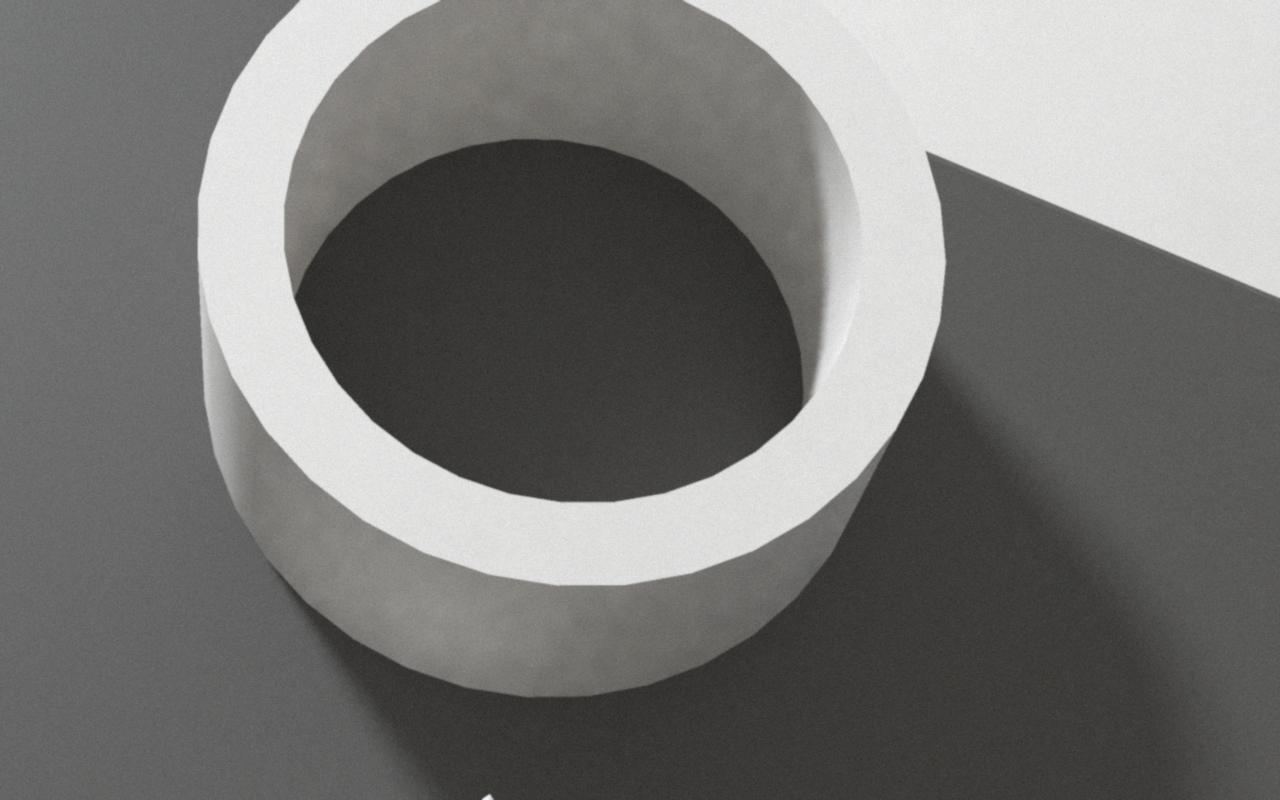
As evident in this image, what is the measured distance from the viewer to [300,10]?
405 mm

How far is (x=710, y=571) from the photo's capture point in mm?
384

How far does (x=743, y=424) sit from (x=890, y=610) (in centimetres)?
3.5

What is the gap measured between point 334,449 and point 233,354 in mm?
18

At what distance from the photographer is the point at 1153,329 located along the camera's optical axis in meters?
0.455

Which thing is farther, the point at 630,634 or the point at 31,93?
the point at 31,93

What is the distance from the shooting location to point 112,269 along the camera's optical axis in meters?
0.440

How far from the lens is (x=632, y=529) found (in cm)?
38.2

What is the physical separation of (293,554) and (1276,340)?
0.152 m

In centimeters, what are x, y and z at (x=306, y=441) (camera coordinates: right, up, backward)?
(-4.2, -0.5, -38.2)

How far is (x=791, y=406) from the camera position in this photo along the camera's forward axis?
444mm

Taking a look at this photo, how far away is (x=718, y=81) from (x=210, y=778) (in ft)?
0.390

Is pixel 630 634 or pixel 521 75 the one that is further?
pixel 521 75

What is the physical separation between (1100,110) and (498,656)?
888 mm

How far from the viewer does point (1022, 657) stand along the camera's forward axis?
433mm

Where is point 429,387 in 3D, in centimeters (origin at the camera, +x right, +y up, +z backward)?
(-3.0, 0.2, -43.8)

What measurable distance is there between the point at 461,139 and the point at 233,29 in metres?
0.039

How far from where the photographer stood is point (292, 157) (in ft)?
1.301

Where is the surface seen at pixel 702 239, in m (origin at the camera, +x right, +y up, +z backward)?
(0.009, 0.024, -0.452)

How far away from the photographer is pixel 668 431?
0.440 m

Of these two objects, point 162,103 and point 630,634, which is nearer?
point 630,634
